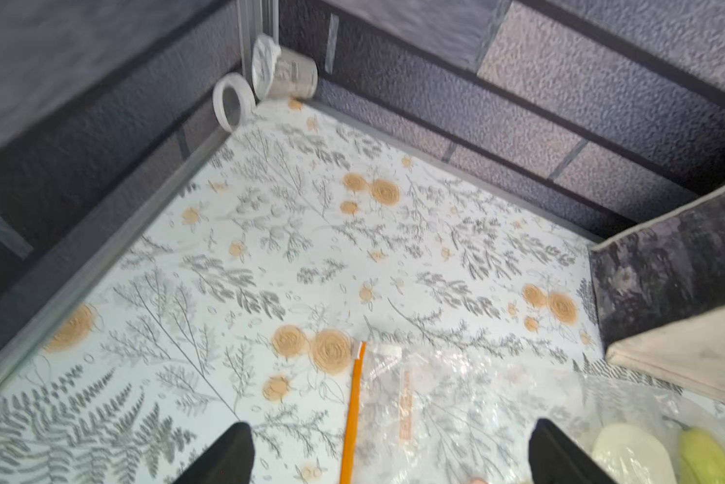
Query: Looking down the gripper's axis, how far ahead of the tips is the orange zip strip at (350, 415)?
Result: 13.6 cm
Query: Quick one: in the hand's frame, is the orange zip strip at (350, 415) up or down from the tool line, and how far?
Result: Down 16.7 cm
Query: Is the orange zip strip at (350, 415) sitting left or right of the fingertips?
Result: Left
